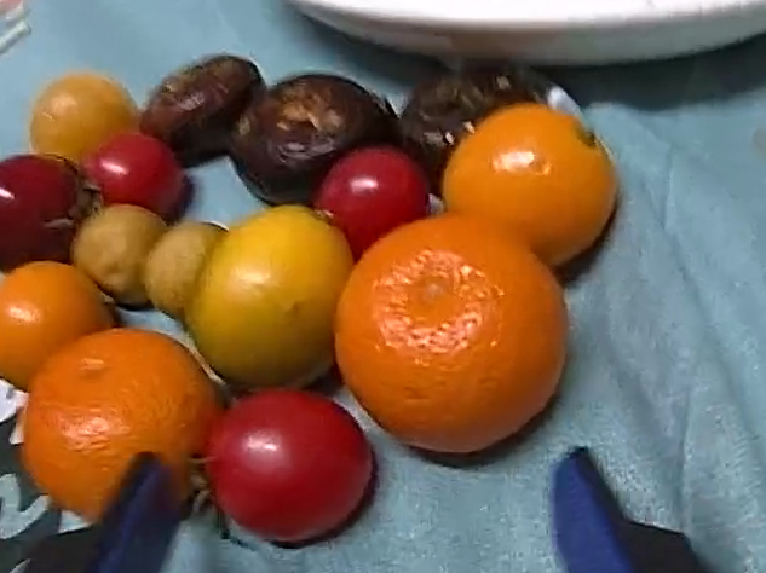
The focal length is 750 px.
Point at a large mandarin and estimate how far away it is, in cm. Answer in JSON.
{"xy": [448, 333], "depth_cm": 13.1}
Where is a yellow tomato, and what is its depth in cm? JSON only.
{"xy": [269, 295], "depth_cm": 15.2}
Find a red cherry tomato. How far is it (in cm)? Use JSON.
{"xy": [287, 466], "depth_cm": 13.3}
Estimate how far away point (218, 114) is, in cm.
22.6
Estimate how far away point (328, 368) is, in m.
0.160
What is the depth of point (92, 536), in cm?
8.8
